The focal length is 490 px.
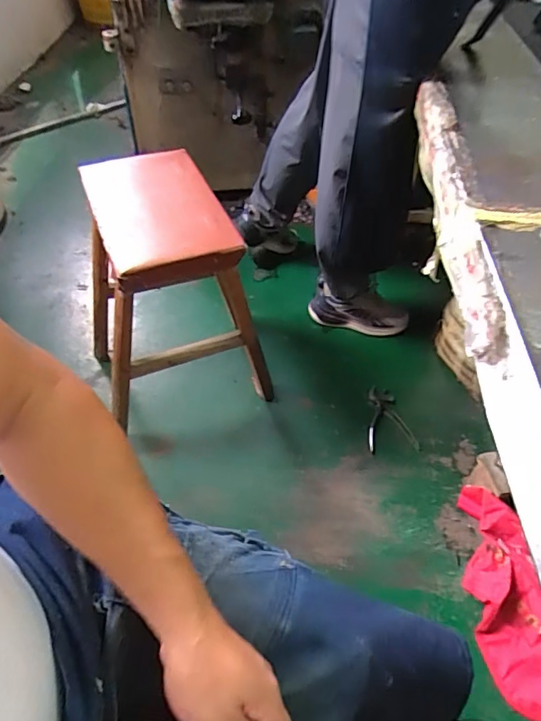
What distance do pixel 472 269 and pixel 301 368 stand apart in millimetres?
831

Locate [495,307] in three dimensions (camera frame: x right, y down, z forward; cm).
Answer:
(22.1, -5.2, 48.7)

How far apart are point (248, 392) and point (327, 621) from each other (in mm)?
787

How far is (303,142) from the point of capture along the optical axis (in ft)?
3.810

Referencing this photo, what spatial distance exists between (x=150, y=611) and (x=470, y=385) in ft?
3.340

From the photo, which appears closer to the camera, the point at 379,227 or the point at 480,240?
the point at 480,240

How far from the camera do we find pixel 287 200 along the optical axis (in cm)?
144.7

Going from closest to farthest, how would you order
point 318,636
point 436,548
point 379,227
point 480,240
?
point 318,636, point 480,240, point 436,548, point 379,227

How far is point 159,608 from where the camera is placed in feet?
1.189

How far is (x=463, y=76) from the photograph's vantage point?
834mm

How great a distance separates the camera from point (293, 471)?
108.3 centimetres

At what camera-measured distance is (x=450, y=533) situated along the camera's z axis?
1004mm

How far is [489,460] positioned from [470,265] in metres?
0.591

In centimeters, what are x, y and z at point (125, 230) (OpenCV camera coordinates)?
(-25.8, -23.3, 88.3)

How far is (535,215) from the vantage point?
57.6cm

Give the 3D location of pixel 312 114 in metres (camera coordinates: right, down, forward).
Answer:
(0.090, -0.529, 1.065)

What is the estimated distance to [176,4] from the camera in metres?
1.297

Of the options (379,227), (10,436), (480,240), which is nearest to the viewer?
(10,436)

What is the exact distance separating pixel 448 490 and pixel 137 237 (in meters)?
0.813

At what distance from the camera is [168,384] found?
1.223 m

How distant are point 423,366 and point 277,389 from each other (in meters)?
0.386

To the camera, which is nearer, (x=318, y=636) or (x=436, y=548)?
(x=318, y=636)
